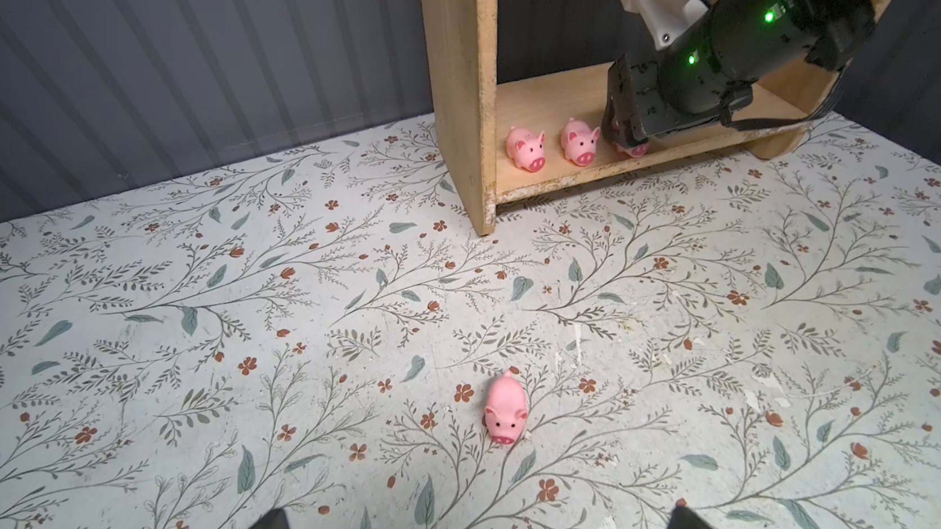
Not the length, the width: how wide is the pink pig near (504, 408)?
1.3 inches.
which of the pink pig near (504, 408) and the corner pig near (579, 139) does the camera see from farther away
The corner pig.
